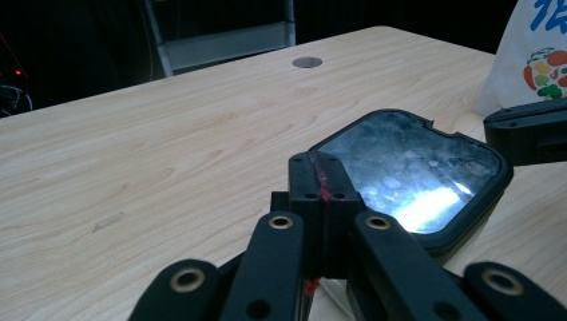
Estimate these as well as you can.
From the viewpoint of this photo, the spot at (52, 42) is 128.9 centimetres away.
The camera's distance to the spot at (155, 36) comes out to 143.1 centimetres.
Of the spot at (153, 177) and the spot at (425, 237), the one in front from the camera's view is the spot at (425, 237).
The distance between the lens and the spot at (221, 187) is 25.3 centimetres.
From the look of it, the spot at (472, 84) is 37.9 centimetres from the camera.
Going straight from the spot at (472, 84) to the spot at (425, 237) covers 37.8 centimetres.
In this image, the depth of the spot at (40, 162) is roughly 29.7 centimetres.
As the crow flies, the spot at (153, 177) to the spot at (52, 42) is 147.5 centimetres.
